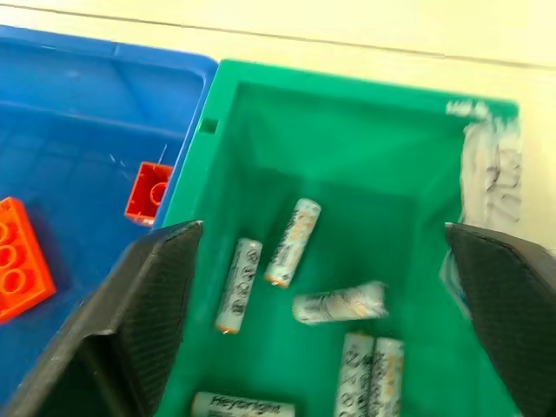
is pixel [45, 23] further away than 0.2 m from cam
=> Yes
What distance separates pixel [423, 146] from the camera (m)?
=> 0.158
Could you work out the distance between pixel [357, 303] and pixel [255, 105] (m)?
=> 0.111
Is pixel [486, 56] less than 0.14 m away from where the picture was taken?
=> No
In three-dimensional space, how far apart are pixel [45, 23] and pixel [176, 267] (m)?
=> 0.304
How far are pixel [141, 225] and pixel [486, 56] from each other (m)?
=> 0.269
